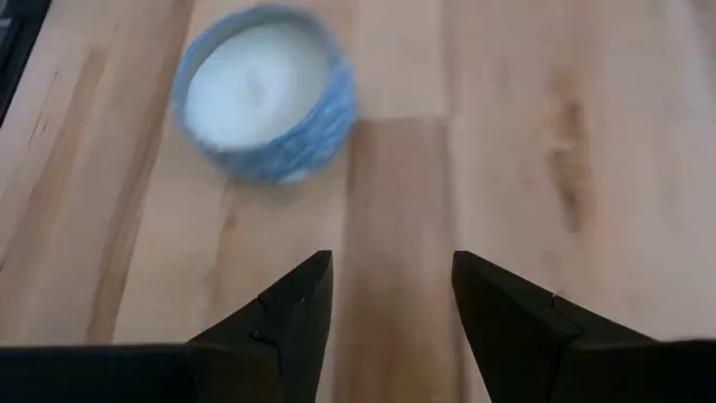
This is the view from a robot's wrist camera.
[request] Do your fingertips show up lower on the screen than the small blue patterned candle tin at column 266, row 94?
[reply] yes
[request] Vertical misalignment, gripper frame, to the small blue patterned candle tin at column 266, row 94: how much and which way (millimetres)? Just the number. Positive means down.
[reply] -46
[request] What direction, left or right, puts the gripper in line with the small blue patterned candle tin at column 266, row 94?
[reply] left
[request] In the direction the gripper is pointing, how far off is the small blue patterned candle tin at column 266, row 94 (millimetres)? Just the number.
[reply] 35
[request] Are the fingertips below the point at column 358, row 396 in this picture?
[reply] no
